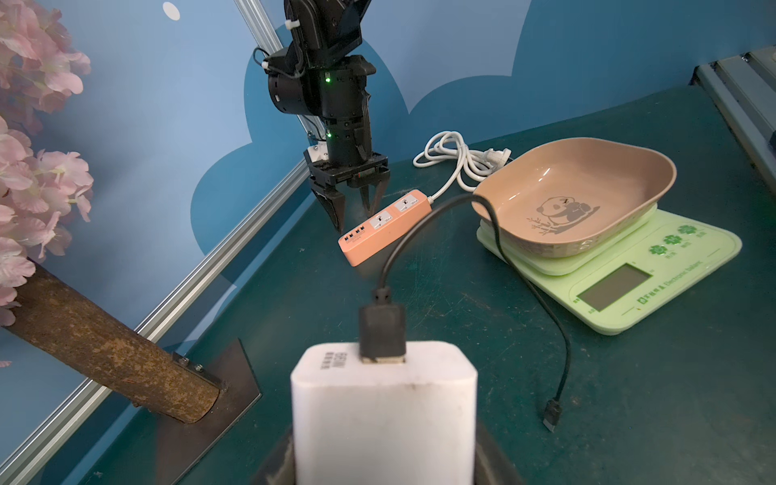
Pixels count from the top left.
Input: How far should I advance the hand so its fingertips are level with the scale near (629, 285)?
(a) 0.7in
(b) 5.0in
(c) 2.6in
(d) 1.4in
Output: (b) 5.0in
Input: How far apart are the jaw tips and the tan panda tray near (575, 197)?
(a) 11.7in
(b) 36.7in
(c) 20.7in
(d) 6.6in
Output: (a) 11.7in
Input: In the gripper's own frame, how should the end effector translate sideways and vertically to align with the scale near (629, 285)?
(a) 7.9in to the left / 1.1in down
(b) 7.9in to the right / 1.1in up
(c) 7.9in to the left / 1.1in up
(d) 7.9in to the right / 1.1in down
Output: (d) 7.9in to the right / 1.1in down
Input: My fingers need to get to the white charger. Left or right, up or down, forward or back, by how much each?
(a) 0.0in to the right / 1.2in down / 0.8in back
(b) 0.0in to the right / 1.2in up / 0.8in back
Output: (b) 0.0in to the right / 1.2in up / 0.8in back
